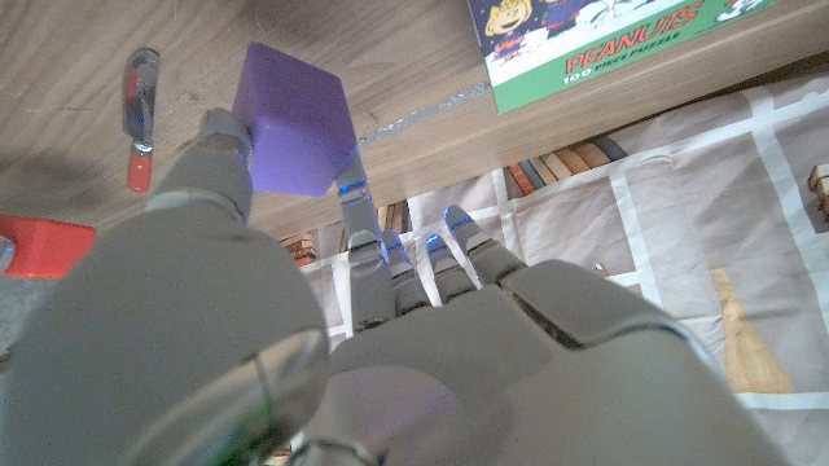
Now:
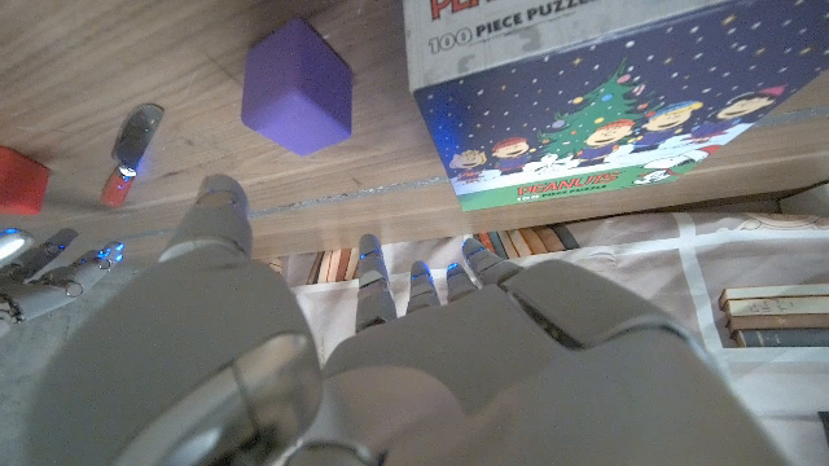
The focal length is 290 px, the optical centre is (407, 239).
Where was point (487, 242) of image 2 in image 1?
[520, 174]
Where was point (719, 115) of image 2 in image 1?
out of view
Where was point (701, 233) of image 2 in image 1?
[781, 106]
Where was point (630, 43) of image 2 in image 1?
out of view
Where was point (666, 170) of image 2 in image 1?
out of view
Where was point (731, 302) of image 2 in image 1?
[823, 180]
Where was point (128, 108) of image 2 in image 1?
[123, 59]
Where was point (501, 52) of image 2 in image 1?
out of view
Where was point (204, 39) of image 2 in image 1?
out of view
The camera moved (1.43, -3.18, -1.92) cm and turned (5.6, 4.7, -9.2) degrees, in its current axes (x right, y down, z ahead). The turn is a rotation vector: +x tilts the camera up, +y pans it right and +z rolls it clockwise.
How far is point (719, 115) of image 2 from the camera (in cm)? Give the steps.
Same point in image 1: out of view, so can't triangulate
Depth ≈ 13.5 cm
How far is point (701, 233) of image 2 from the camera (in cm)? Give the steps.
Same point in image 1: (781, 106)
Lens distortion: small, but non-square pixels can throw off triangulation
Depth ≈ 41.5 cm
